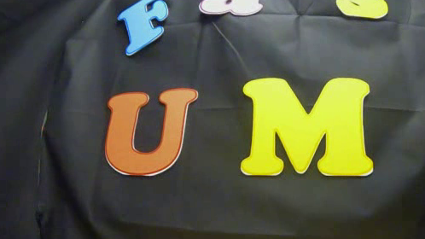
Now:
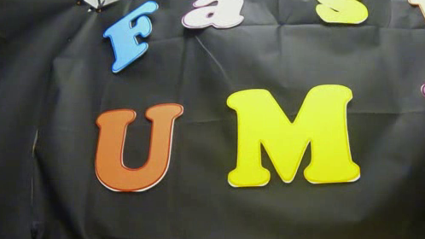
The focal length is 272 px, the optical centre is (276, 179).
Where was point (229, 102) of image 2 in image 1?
[246, 89]
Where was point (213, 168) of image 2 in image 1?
[226, 155]
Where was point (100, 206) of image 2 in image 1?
[108, 190]
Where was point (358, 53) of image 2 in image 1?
[377, 48]
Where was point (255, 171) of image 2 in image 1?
[269, 160]
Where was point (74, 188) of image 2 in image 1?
[83, 170]
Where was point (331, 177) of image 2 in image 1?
[344, 171]
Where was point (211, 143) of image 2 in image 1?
[225, 130]
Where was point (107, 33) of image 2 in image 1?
[121, 16]
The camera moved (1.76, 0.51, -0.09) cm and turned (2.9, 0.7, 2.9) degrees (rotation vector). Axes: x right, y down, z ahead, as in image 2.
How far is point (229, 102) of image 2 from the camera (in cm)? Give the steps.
In image 1: (246, 89)
Lens distortion: too large to triangulate
Depth by eye ≈ 51.5 cm
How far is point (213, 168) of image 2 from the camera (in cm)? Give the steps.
In image 1: (226, 155)
Lens distortion: small
With the camera's turn undone = (226, 155) rotated by (-2.9, -0.7, -2.9) degrees = (222, 171)
Disparity in x = 222 − 213 = 9 px, too small to triangulate
Depth by eye ≈ 52.1 cm
